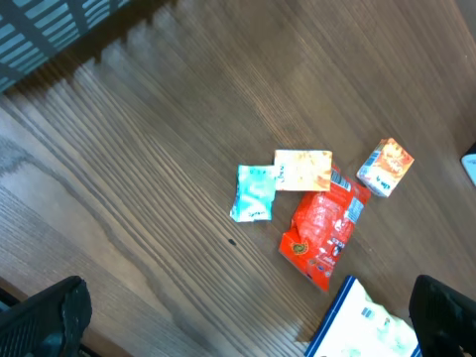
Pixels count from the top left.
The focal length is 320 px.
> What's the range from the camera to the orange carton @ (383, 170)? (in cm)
That's 46.6cm.
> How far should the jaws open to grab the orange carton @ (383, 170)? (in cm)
Looks like 7.6cm.
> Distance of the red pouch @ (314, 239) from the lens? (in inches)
Close to 16.9in.
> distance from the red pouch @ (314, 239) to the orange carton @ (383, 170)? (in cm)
It's about 14.7cm.
